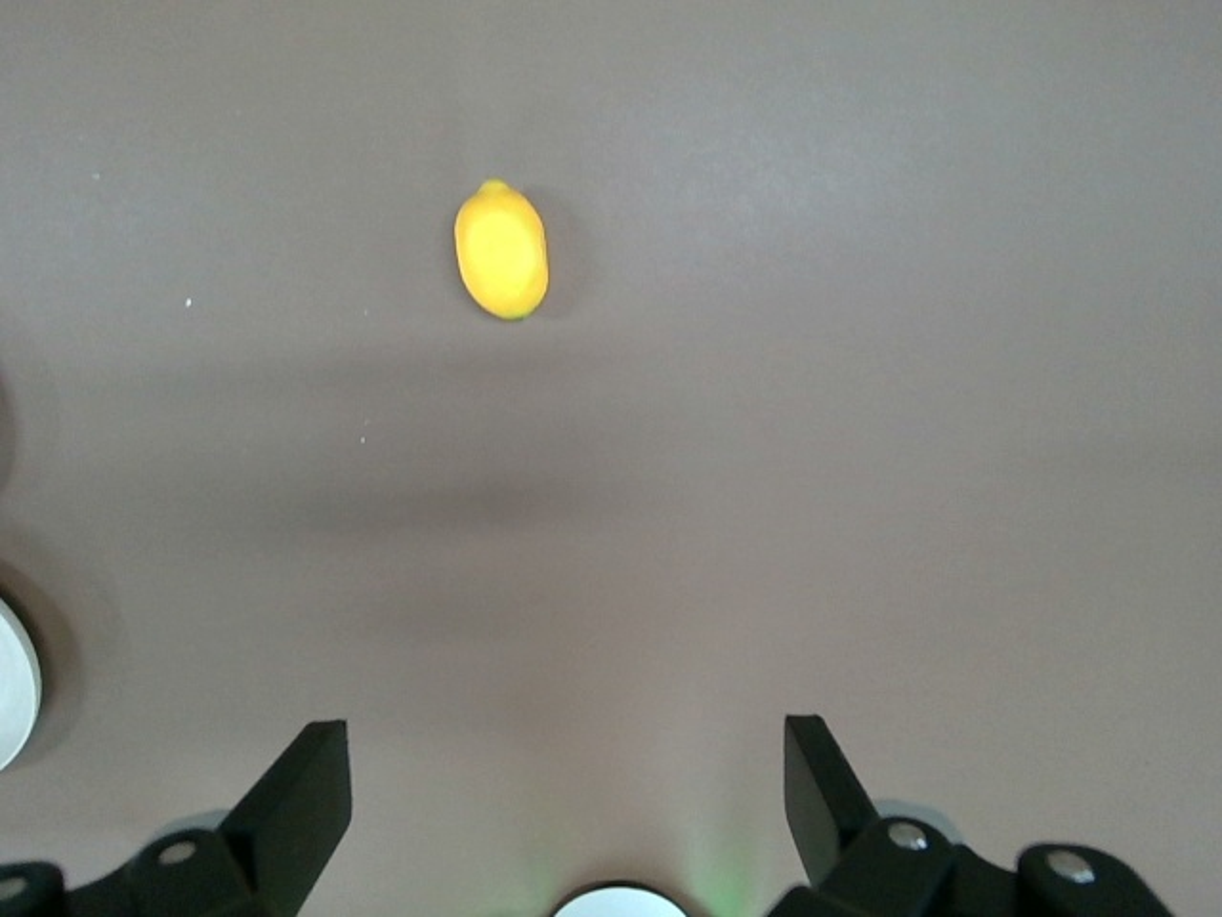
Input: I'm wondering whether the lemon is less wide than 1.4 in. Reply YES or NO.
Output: NO
